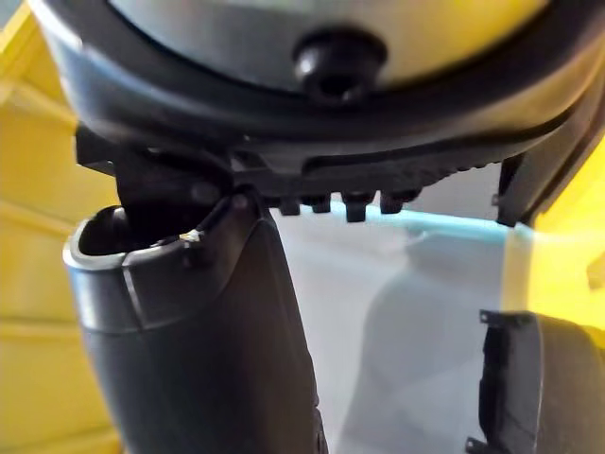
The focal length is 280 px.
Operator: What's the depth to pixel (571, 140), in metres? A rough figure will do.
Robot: approx. 0.15 m
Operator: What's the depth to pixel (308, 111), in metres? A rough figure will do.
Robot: approx. 0.07 m
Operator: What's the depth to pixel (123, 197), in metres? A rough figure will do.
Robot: approx. 0.07 m
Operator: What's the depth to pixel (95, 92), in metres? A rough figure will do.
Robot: approx. 0.06 m
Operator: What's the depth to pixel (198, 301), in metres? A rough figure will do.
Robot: approx. 0.05 m
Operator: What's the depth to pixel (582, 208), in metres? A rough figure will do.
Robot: approx. 0.16 m
